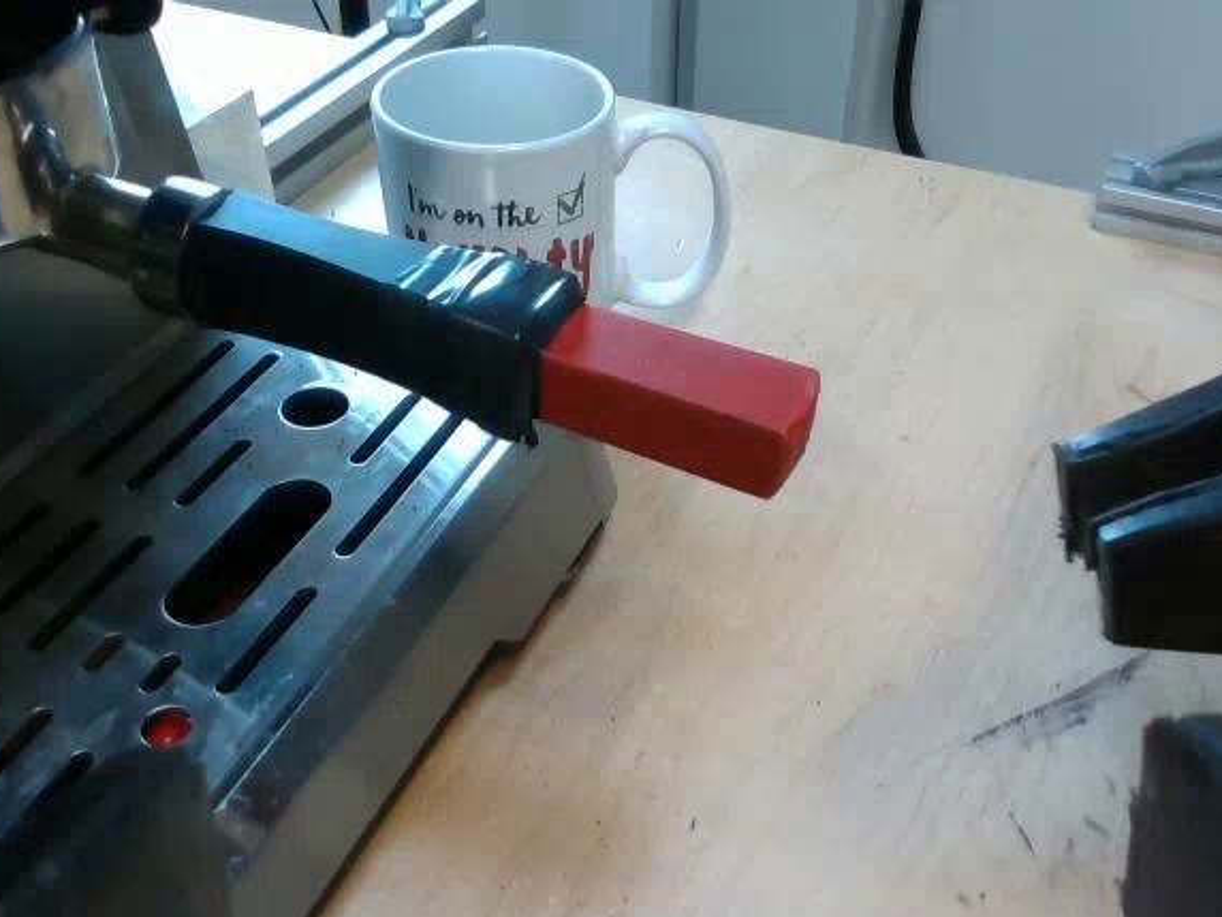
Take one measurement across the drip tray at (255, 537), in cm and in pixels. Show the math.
Real span ≈ 13.0 cm
Opposite edges: (19, 476), (408, 769)
Span in pixels = sqrt((408 - 19)^2 + (769 - 476)^2) = 487 px
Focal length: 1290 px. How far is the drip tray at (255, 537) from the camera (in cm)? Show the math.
Depth = focal length * real span / span in pixels = 1290 * 13.0 / 487 = 34.4 cm
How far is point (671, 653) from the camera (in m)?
0.379
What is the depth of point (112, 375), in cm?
37.3
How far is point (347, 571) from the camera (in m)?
0.318
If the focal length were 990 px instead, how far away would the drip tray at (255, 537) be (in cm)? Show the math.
Depth = focal length * real span / span in pixels = 990 * 13.0 / 487 = 26.4 cm
